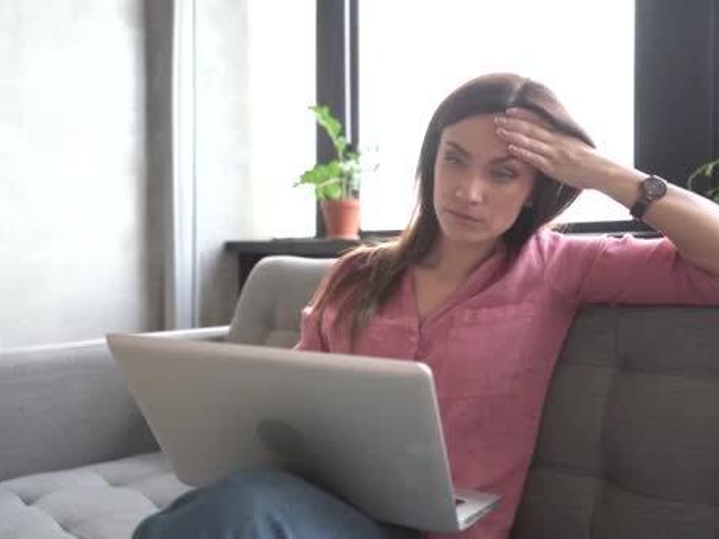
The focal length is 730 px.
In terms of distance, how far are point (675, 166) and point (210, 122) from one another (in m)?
1.50

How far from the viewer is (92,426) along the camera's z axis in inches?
58.0

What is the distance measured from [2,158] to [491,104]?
1.65 meters

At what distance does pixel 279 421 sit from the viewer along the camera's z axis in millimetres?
764

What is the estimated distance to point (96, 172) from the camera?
7.65 ft

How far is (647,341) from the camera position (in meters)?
1.00

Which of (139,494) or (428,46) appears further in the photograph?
(428,46)

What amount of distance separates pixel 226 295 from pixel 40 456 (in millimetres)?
1211

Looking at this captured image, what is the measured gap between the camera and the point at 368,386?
0.65m

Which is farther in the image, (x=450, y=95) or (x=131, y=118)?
(x=131, y=118)

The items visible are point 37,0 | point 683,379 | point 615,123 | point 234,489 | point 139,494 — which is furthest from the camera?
point 37,0

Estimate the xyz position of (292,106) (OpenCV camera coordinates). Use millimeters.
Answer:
(-251, -610, 2733)

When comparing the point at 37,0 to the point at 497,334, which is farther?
the point at 37,0

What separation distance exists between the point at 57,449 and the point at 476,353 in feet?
2.98

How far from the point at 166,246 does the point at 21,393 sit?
43.1 inches

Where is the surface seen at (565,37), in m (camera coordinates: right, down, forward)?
(0.54, -0.61, 1.92)

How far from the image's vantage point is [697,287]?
0.93 metres

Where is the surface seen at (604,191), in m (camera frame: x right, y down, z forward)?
(0.32, -0.10, 0.96)

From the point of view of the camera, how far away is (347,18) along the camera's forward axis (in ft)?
8.43

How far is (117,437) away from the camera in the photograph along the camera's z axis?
1517 mm

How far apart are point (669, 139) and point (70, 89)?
1732 millimetres

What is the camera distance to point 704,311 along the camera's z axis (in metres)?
0.95

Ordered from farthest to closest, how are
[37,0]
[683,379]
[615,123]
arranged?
[37,0] > [615,123] > [683,379]
